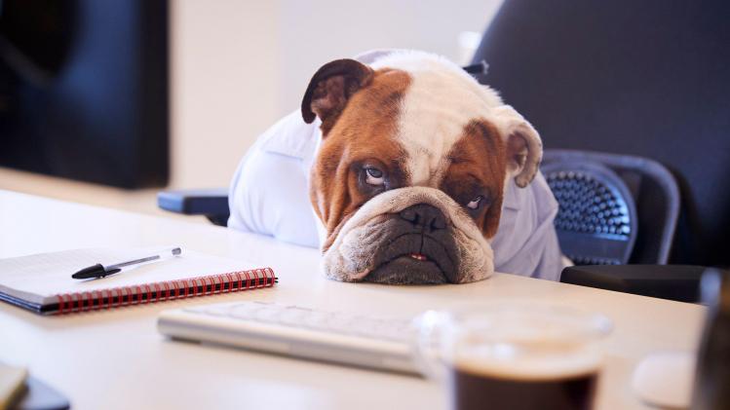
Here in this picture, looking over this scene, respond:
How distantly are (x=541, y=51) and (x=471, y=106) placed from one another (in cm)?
50

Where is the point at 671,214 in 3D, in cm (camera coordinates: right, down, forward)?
(48, 2, 130)

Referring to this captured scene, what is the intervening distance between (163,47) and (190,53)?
0.54 feet

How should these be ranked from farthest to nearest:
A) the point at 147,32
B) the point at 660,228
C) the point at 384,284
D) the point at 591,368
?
the point at 147,32 > the point at 660,228 > the point at 384,284 > the point at 591,368

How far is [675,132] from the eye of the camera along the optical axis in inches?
51.7

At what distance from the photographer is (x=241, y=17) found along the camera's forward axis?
3445mm

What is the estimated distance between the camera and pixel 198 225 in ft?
4.26

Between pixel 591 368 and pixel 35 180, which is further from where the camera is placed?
pixel 35 180

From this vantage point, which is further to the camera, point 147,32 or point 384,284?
point 147,32

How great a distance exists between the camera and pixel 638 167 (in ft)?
4.36

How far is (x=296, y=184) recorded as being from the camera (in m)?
1.15

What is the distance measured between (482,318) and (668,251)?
0.96 meters

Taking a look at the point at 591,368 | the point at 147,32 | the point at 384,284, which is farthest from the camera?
the point at 147,32

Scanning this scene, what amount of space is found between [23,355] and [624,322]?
1.75ft

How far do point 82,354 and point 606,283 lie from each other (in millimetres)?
581

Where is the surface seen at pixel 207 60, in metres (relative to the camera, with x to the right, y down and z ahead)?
(-0.69, -0.63, 3.58)

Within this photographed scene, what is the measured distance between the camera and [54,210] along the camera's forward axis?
55.2 inches

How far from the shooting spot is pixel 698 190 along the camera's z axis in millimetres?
1289

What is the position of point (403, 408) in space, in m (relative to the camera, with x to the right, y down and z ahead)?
(0.03, 0.13, 0.54)

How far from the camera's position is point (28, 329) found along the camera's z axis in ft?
2.32

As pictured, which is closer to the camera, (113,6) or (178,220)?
(178,220)

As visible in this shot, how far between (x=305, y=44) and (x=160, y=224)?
1895 mm

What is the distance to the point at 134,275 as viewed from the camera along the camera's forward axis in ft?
2.86
